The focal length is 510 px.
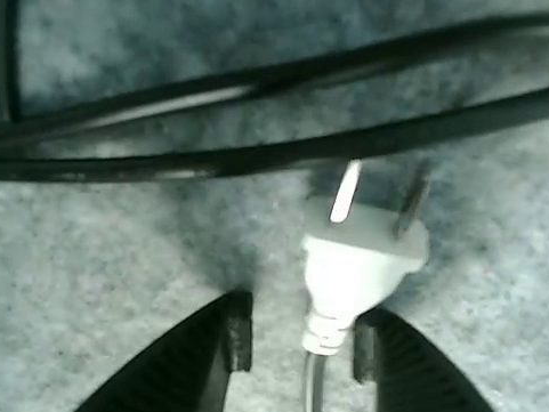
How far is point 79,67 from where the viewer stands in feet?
0.31

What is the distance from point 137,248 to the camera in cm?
11.3

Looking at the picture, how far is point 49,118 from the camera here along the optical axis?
0.10 metres

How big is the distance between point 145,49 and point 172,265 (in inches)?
1.83

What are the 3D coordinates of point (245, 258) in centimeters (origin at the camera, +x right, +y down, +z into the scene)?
(-0.6, 1.1, 11.0)

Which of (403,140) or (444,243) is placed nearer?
(403,140)

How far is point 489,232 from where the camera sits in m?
0.10

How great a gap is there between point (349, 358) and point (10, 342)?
0.09 m

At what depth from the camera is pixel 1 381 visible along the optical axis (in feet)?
0.48

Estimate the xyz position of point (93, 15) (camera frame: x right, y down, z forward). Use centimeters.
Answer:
(-3.1, -3.2, 8.9)

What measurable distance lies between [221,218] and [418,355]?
4.7cm

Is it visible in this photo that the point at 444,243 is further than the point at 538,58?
Yes

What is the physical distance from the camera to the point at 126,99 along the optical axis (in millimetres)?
91

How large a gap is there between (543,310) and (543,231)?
0.065 feet

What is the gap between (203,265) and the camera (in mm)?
112

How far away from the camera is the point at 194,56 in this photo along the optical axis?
3.52 inches

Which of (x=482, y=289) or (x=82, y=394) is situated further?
(x=82, y=394)

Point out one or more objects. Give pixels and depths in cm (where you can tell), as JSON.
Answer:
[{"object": "cables", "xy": [258, 153]}, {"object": "white two-prong plug", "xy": [363, 257], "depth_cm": 9.7}]
